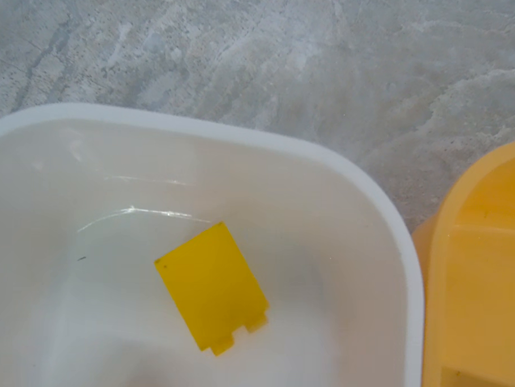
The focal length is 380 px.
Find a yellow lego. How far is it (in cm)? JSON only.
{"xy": [211, 282], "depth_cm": 15.3}
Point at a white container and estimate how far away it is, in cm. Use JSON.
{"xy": [29, 332], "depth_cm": 16.8}
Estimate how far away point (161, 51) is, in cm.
20.1
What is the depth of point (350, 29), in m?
0.21
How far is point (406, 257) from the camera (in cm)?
12.5
